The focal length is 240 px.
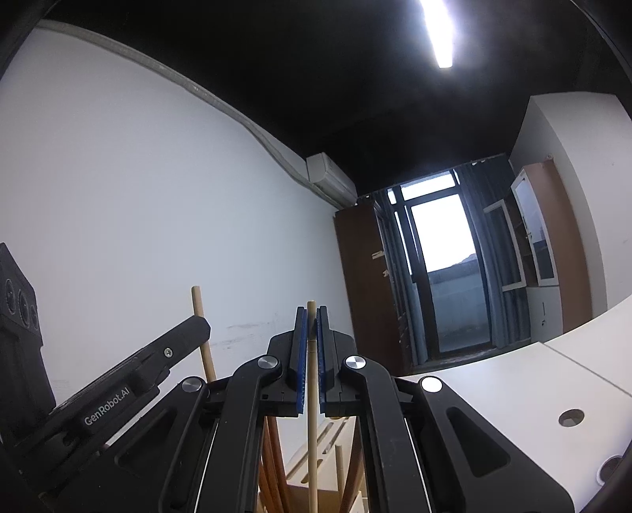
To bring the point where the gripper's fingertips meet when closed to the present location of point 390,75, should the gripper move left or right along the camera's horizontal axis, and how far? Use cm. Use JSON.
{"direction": "right", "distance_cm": 59.7}

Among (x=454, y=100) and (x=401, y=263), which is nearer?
(x=454, y=100)

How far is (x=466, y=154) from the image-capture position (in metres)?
2.50

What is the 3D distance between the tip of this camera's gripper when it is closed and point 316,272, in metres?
1.78

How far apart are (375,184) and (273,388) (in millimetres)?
3366

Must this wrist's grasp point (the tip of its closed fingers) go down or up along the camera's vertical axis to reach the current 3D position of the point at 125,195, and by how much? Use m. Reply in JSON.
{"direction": "up", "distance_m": 0.280}

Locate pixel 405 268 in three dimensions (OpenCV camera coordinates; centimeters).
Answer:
(116.4, 11.4, 302.7)

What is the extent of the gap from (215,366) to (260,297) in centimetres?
47.3

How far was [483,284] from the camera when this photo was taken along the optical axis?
2606 mm

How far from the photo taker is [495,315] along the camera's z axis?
7.563 feet

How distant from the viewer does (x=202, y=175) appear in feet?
3.55

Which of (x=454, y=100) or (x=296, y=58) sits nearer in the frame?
(x=296, y=58)

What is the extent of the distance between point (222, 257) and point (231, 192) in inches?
15.65

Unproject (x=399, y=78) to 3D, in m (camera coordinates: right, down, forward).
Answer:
(0.689, -1.505, 1.507)

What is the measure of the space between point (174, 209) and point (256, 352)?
770 millimetres

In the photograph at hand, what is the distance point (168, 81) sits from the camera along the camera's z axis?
35.03 inches

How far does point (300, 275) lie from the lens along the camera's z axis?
1.68 metres

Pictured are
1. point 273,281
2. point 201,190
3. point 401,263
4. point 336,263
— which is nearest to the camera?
point 201,190

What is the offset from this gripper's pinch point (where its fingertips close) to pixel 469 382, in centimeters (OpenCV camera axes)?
(42.4, 30.6, 37.8)

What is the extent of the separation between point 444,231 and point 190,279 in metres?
3.08

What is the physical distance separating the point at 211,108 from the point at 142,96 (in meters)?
0.52

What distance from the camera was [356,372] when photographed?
0.242ft

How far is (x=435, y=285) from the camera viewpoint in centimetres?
297.3

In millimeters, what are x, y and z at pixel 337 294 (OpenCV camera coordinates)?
(188, 311, 2152)

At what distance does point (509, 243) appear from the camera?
223.6 centimetres

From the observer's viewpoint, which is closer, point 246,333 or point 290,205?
point 246,333

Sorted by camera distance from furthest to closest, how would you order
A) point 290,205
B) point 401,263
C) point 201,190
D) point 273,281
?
1. point 401,263
2. point 290,205
3. point 273,281
4. point 201,190
